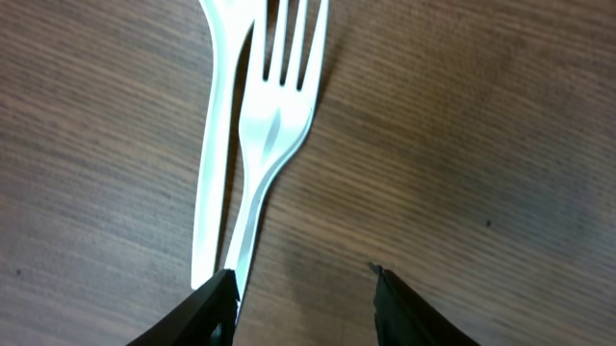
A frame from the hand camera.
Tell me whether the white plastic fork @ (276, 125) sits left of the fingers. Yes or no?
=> yes
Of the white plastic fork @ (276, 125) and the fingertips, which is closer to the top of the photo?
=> the white plastic fork @ (276, 125)
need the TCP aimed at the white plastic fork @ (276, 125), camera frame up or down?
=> up
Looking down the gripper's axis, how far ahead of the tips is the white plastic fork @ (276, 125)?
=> 4.2 centimeters
